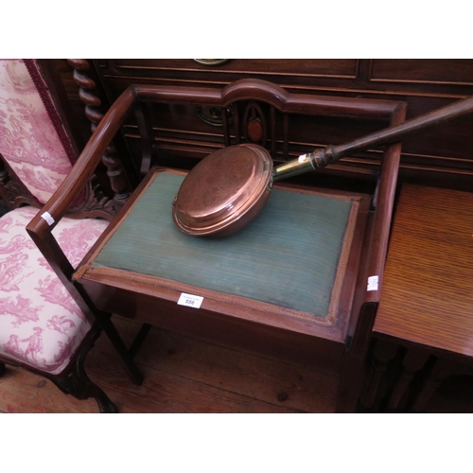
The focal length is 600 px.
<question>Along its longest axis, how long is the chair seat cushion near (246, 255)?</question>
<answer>Approx. 46.2 centimetres.</answer>
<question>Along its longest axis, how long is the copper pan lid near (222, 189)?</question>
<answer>Approx. 22.6 centimetres.</answer>
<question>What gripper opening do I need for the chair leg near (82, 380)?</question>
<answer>Approx. 6.7 centimetres.</answer>
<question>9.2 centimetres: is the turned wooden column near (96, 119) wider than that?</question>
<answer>No.</answer>
